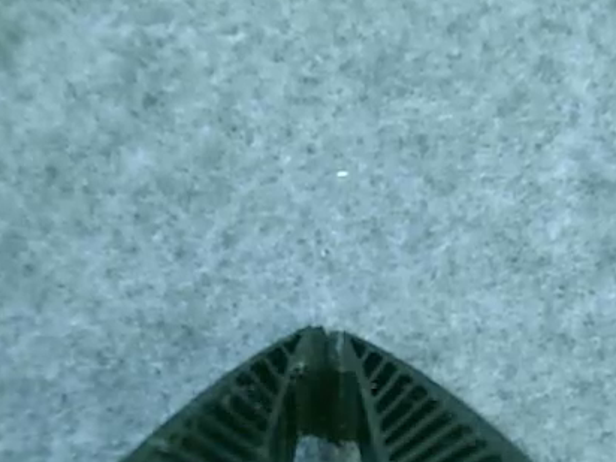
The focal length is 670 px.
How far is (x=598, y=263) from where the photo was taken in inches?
5.09

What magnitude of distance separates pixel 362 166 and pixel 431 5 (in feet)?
0.110

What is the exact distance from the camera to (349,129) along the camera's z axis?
0.417 ft

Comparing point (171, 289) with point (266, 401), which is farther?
point (171, 289)

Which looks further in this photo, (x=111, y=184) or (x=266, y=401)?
(x=111, y=184)

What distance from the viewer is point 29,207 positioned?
12.7 cm

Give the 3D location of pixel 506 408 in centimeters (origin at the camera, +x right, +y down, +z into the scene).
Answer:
(3.9, 3.5, 13.0)

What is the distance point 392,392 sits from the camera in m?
0.103

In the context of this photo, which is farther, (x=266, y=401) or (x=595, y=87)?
(x=595, y=87)

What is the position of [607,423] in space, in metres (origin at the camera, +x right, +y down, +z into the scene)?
(0.060, 0.039, 0.131)

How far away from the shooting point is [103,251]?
0.128m

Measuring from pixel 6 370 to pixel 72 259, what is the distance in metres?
0.023

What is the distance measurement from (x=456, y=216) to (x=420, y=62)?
0.030 metres

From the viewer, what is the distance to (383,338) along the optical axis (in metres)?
0.129

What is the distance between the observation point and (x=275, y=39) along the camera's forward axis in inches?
4.97

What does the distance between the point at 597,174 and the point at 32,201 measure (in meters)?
0.106

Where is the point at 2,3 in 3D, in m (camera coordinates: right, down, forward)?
(-0.054, -0.040, 0.126)

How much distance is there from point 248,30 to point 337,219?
39 millimetres

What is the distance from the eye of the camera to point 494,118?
127mm

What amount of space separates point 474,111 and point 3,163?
0.087 meters

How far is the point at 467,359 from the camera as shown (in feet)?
0.427
